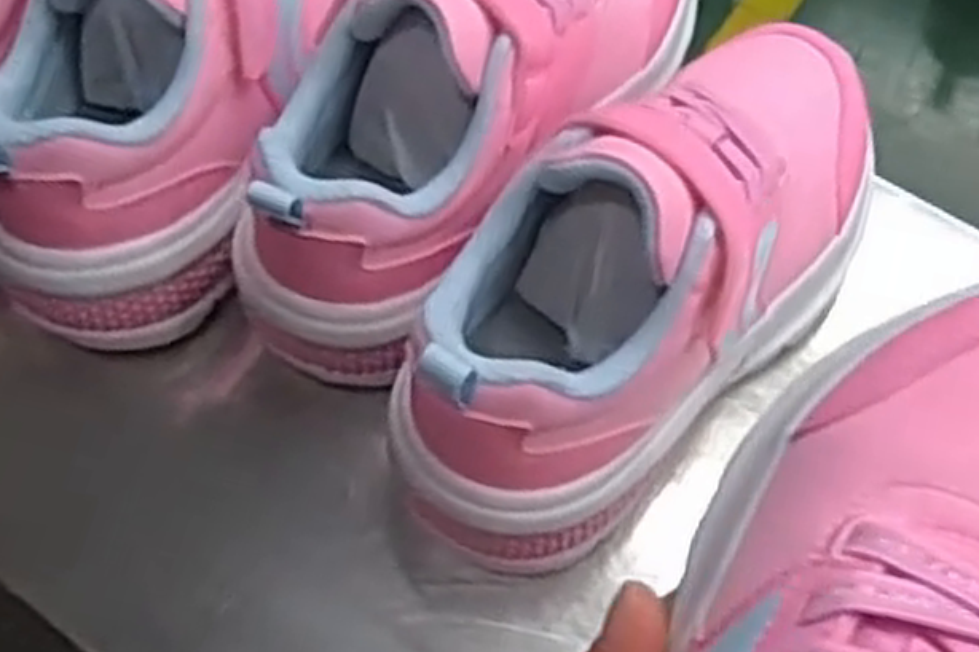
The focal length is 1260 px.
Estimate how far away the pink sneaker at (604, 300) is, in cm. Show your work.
Edges: (852, 59), (418, 517)
Real size across the view ≈ 18.0 cm
Size in the image = √((852 − 418)² + (517 − 59)²) = 631 px
Depth = focal length × real size ÷ size in the image = 1260 × 18.0 ÷ 631 = 35.9 cm
